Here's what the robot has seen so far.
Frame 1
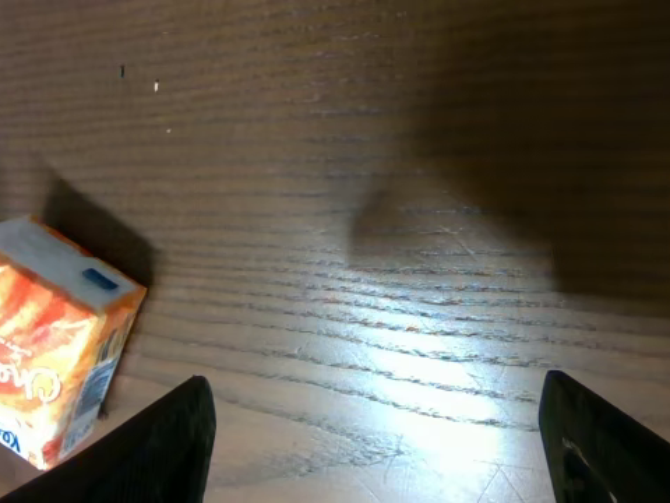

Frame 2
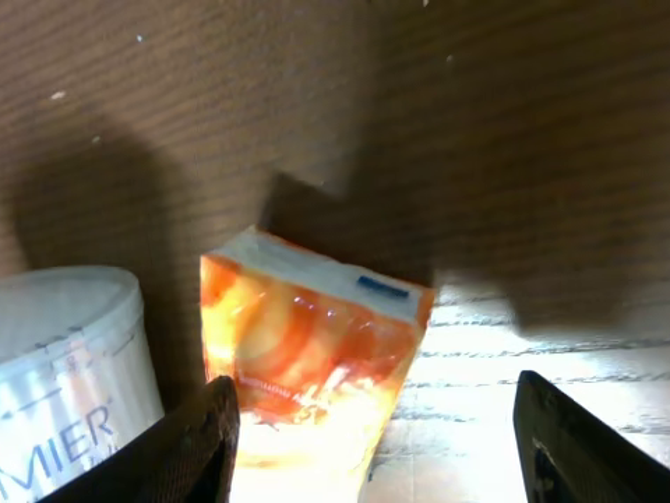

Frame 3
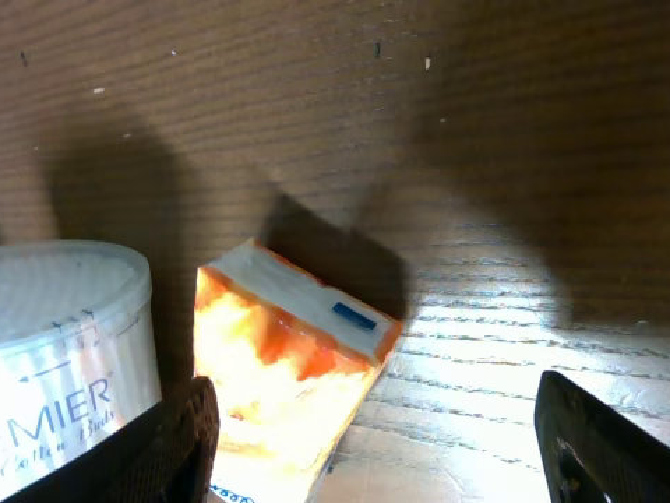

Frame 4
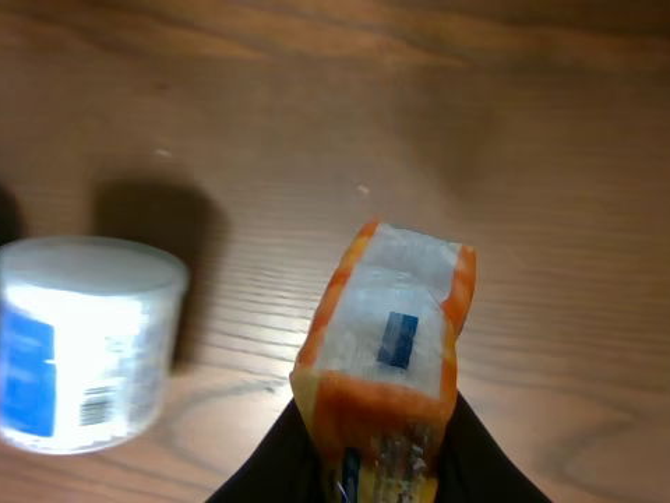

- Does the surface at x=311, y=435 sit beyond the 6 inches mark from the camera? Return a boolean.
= false
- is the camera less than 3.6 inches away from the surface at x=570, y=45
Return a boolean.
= false
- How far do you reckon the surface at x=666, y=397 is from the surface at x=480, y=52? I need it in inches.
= 8.2
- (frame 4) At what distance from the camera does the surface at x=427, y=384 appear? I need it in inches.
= 2.6
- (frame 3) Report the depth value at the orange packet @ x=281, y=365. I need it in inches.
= 4.3
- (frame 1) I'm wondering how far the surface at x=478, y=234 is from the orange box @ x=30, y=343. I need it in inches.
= 5.4
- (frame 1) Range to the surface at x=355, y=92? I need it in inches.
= 4.7
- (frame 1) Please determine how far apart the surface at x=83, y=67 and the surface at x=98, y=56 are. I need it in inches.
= 0.3
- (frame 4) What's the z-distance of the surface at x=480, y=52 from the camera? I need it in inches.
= 8.7
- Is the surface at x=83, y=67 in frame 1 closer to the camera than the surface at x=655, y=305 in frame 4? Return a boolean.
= true
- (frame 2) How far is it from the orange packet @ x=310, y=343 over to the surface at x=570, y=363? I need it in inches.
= 2.5
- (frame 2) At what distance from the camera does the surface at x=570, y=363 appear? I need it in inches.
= 4.1
